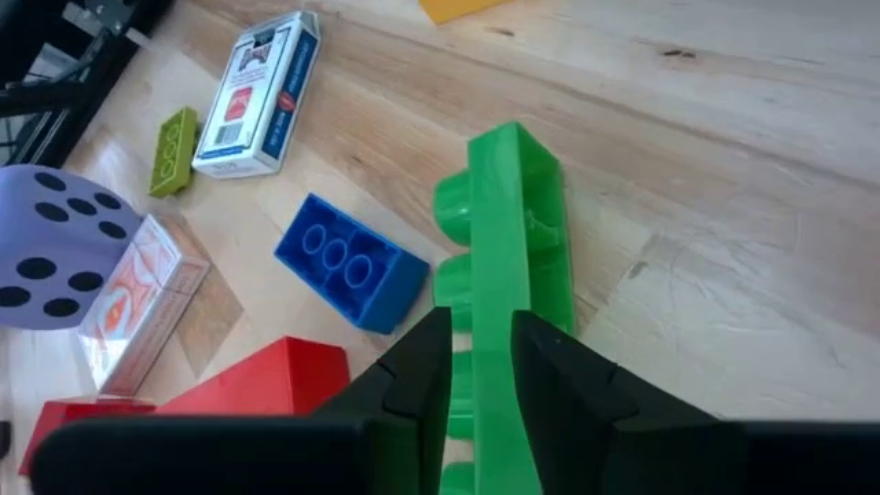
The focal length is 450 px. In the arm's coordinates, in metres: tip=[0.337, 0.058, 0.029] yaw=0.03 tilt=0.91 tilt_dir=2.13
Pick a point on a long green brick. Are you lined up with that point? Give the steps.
Long green brick: pixel (502, 277)
Spot straight below the gripper: (507, 334)
Offset right in the image ≈ -0.001 m
Offset up in the image ≈ 0.016 m
Image right, in the arm's axes = (cos(yaw), sin(yaw)) = (cos(0.03), sin(0.03)) = (1.000, 0.030)
Image up, in the arm's axes = (-sin(yaw), cos(yaw)) = (-0.030, 1.000)
Move = offset right × image right + offset up × image up = -0.001 × (1.000, 0.030) + 0.016 × (-0.030, 1.000) = (-0.001, 0.016) m
New position = tip + move = (0.337, 0.058) + (-0.001, 0.016) = (0.336, 0.074) m
Length of the move = √((-0.001)² + 0.016²) = 0.016 m
Lined up (within 0.02 m)? 0.016 < 0.02, so yes
